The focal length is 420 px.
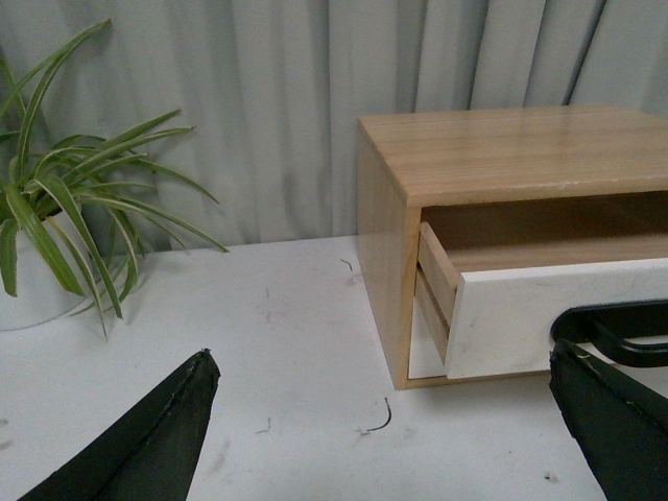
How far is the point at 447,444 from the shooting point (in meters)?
0.358

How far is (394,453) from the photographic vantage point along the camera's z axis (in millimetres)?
352

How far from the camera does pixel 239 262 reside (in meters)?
0.627

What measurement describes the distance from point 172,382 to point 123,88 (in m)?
0.557

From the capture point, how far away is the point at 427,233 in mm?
312

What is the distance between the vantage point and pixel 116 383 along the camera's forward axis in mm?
428

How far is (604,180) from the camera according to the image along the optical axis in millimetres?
311

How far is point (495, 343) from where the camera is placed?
0.835 ft

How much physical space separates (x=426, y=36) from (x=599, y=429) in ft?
1.773

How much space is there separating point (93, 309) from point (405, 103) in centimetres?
49.9

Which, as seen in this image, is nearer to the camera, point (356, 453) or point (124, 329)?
point (356, 453)

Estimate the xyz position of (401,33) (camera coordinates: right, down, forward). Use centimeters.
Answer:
(8.6, -28.5, 53.1)

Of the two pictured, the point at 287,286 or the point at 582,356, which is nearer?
the point at 582,356

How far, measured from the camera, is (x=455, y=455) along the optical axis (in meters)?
0.348

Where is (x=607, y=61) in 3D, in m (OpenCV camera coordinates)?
(0.366, -0.261, 0.551)

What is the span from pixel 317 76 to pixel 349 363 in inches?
14.45

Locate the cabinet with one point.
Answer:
(501, 151)

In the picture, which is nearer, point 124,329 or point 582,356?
point 582,356
